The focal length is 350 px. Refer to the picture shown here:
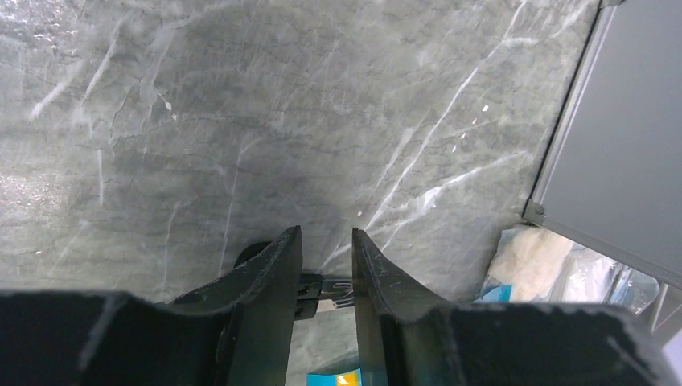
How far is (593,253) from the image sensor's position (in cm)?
30.5

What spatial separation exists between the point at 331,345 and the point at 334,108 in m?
0.141

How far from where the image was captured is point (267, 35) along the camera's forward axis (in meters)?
0.130

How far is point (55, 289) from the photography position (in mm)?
128

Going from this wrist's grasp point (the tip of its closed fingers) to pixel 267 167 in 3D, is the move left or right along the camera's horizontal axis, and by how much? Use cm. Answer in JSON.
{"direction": "left", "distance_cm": 2.5}

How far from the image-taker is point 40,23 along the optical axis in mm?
101

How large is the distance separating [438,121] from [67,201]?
167mm

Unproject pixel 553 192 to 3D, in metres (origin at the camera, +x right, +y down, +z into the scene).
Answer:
(0.146, -0.002, 0.235)

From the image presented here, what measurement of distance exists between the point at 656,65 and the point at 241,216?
0.763ft

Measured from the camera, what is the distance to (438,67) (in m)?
0.172

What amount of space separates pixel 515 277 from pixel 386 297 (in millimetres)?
225

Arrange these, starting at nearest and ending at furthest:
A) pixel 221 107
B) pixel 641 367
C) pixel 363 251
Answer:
pixel 641 367, pixel 363 251, pixel 221 107

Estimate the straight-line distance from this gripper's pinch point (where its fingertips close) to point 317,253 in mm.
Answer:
32

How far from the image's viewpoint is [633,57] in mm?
196

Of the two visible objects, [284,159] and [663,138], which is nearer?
[284,159]

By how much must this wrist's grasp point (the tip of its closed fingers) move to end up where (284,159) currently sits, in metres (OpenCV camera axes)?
(-0.018, -0.033, 0.002)

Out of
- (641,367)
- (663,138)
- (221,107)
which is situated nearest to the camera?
(641,367)

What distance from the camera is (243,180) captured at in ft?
0.480

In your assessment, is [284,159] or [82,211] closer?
[82,211]

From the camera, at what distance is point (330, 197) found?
0.557 feet

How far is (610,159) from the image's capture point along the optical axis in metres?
0.206

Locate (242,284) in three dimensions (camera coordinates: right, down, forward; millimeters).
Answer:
(-24, 22, 85)

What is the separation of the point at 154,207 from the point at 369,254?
0.086 m

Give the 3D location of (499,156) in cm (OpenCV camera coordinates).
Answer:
(10.0, -2.4, 21.8)

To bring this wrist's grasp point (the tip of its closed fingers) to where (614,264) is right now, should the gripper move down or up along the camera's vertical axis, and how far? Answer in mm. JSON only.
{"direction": "down", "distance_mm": 48}

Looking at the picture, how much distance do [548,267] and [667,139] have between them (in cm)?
12.9

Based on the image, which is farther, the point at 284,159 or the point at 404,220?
the point at 404,220
